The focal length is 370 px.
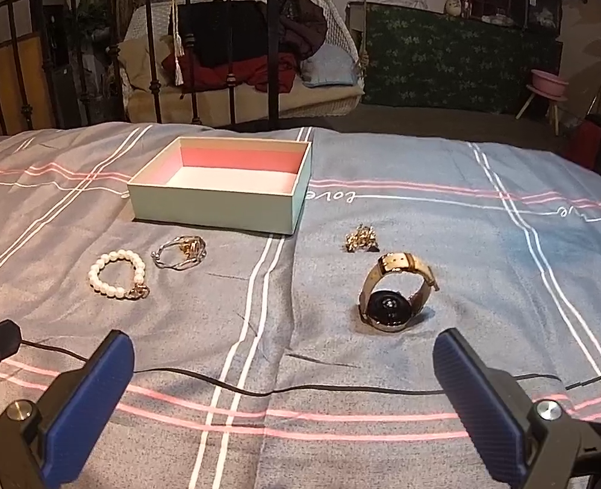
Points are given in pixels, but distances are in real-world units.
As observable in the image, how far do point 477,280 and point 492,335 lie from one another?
3.08 inches

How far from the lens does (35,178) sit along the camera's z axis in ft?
1.601

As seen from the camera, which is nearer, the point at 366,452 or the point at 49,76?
the point at 366,452

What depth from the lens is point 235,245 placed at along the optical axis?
0.390 m

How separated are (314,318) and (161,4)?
2069 mm

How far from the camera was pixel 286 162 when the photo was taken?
0.512 m

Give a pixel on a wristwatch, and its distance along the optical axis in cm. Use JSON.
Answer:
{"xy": [396, 293], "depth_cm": 31.0}

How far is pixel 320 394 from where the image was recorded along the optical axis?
0.226m

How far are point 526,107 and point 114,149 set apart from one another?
121.15 inches

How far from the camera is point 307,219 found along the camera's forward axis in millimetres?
413

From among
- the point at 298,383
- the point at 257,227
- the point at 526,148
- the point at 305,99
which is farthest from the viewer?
the point at 526,148

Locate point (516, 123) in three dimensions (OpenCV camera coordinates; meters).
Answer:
(1.689, -0.904, 2.412)

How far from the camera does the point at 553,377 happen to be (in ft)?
0.716

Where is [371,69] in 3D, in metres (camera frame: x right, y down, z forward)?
(0.500, -1.191, 2.315)

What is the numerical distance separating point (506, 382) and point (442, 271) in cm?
27.4

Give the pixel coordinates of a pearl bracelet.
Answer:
(117, 275)

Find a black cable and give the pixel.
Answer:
(282, 390)

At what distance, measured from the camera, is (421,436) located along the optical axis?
0.661 ft

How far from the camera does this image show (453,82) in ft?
7.930

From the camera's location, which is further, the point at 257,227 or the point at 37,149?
the point at 37,149
